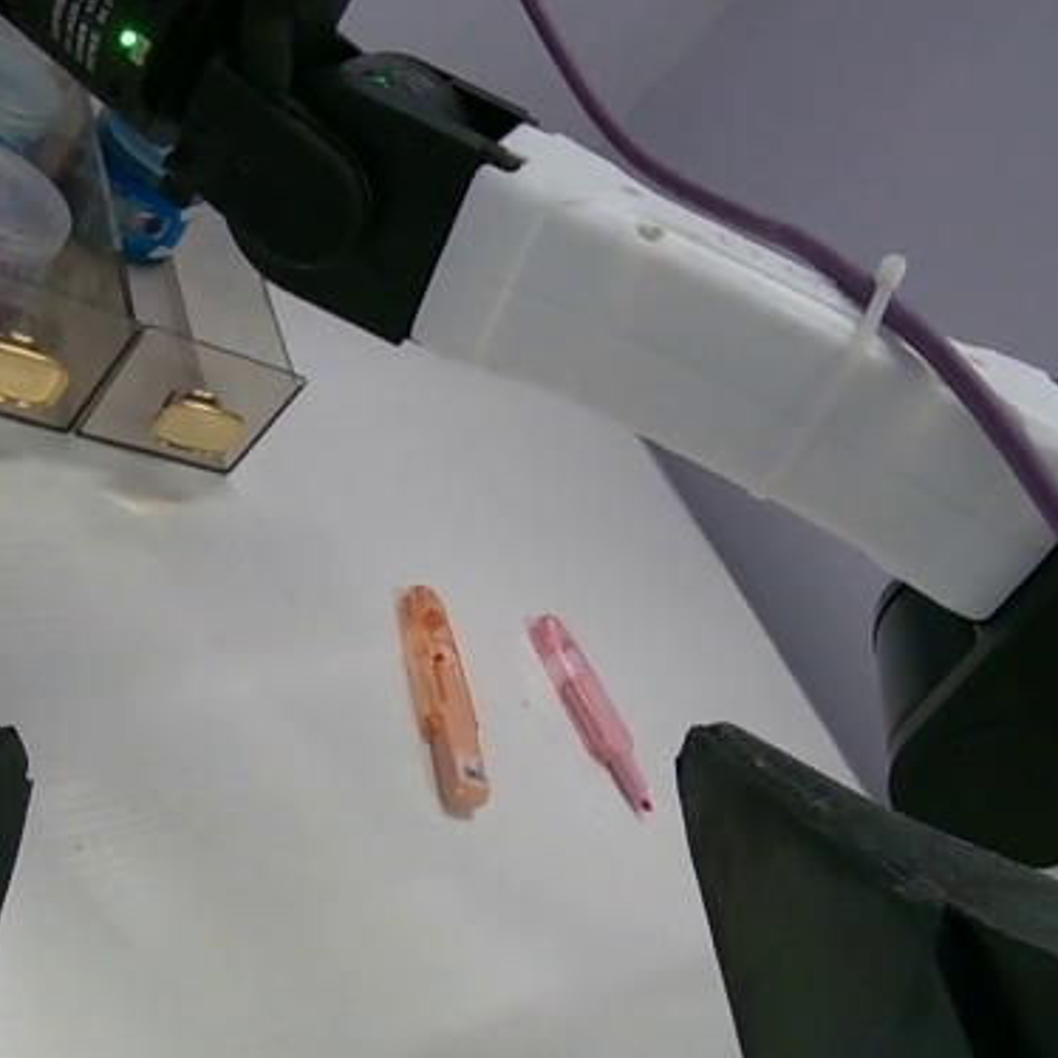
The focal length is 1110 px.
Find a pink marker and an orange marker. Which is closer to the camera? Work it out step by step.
Pink marker: pixel (589, 705), depth ≈ 57.6 cm
Orange marker: pixel (437, 680), depth ≈ 51.0 cm
Compare the depths: 51.0 < 57.6
Closer to the camera: orange marker
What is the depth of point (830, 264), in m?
0.274
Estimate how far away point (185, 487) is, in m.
0.490
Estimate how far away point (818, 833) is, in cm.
10.4
